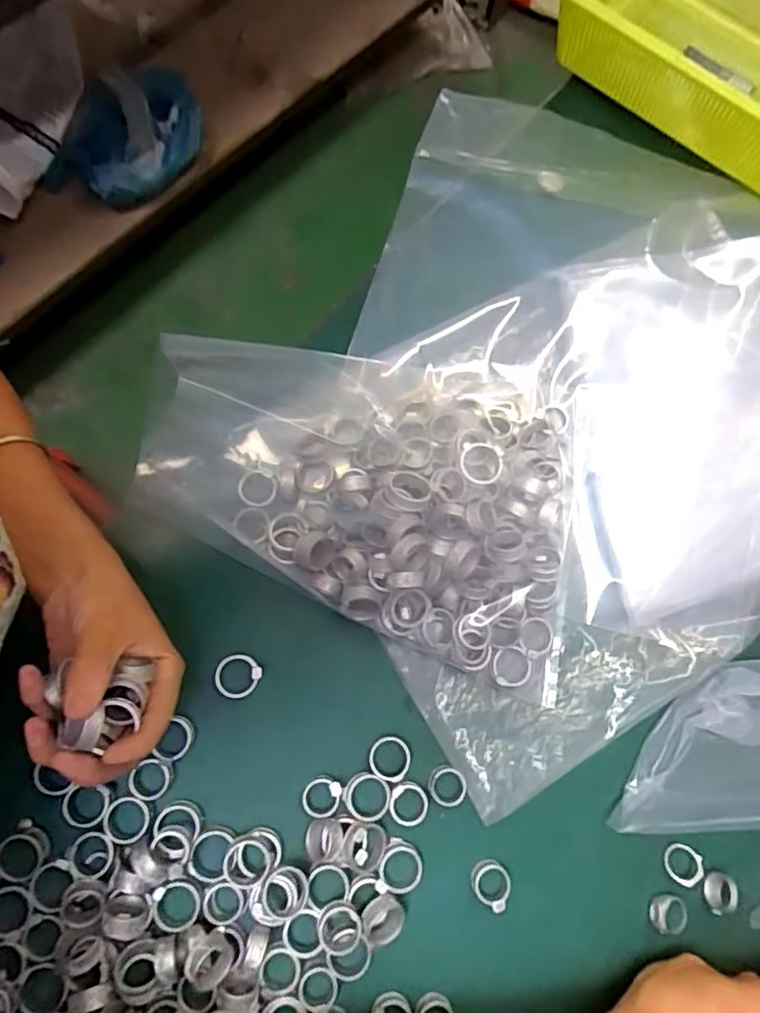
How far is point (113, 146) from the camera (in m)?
0.929
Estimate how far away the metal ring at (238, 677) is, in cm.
37.4
